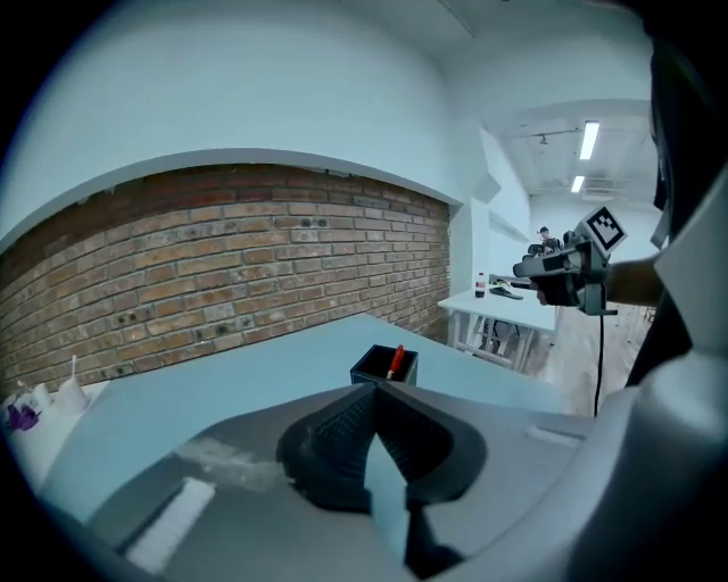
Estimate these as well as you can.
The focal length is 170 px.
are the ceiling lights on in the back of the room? Yes, they're on.
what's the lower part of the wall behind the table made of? It looks like brick.
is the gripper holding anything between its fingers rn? No, there's nothing between the fingers.
Farther one, the spot at pixel (393, 139) or the spot located at (383, 367)? The more distant is the spot at pixel (393, 139).
